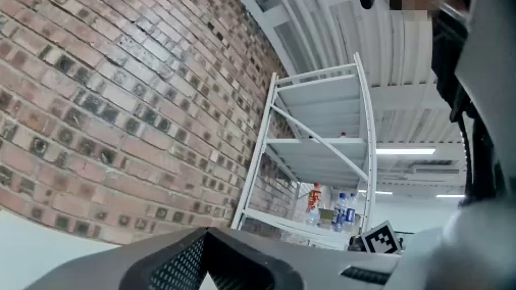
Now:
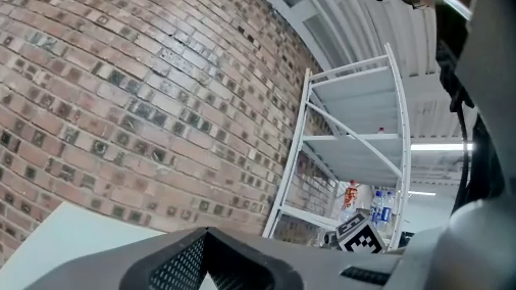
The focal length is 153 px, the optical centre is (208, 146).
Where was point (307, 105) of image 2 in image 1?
[272, 108]
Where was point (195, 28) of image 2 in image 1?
[161, 17]
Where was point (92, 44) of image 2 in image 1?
[44, 25]
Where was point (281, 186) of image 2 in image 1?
[245, 189]
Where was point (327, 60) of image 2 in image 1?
[293, 67]
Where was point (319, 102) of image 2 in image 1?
[283, 106]
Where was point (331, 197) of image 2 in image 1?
[293, 198]
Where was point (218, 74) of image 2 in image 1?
[182, 68]
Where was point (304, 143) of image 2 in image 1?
[267, 145]
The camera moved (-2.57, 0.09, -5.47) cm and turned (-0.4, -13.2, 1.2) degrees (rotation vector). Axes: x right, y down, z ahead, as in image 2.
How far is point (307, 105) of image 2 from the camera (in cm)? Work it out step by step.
Match in image 1: (272, 108)
Lens distortion: too large to triangulate
Estimated depth ≈ 90.9 cm
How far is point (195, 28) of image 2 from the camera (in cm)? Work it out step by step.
Match in image 1: (161, 17)
Lens distortion: too large to triangulate
Estimated depth ≈ 61.3 cm
